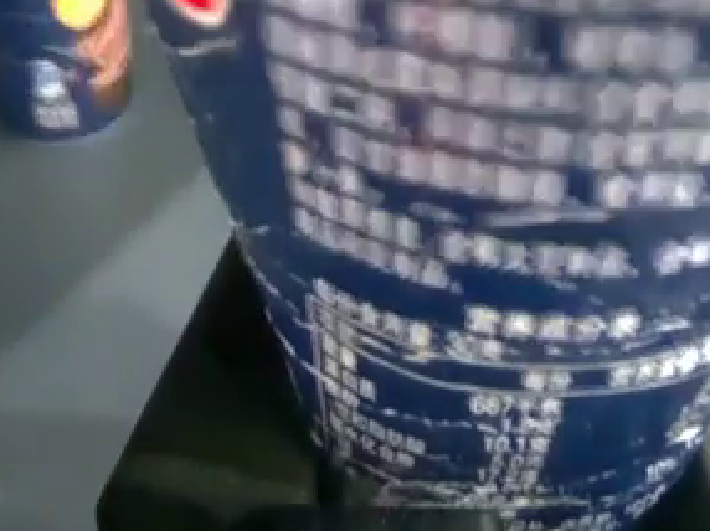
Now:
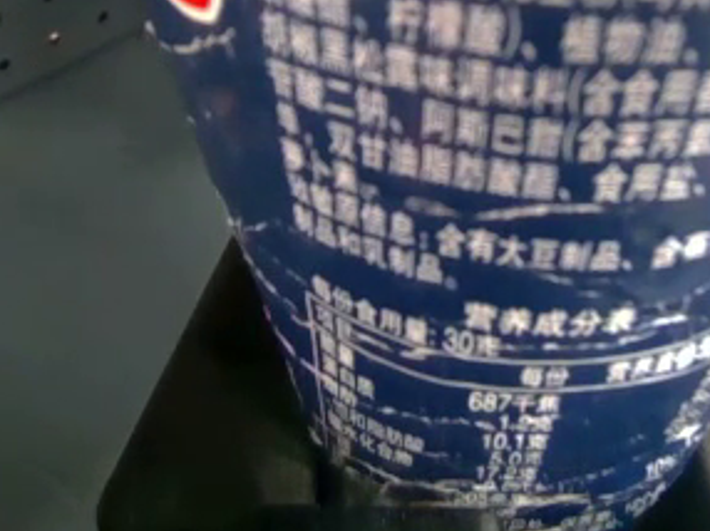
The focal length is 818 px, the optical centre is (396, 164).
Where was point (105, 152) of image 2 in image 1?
out of view
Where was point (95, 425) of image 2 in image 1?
out of view
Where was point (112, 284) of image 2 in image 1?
out of view
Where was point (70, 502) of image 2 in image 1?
out of view
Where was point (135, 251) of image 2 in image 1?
out of view
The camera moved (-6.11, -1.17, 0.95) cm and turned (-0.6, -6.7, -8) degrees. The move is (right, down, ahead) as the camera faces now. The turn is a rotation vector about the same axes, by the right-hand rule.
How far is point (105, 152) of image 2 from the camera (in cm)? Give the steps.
In image 1: out of view, so can't triangulate
Estimated depth: about 32.4 cm
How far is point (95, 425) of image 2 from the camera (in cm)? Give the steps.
In image 1: out of view, so can't triangulate
Estimated depth: about 25.1 cm
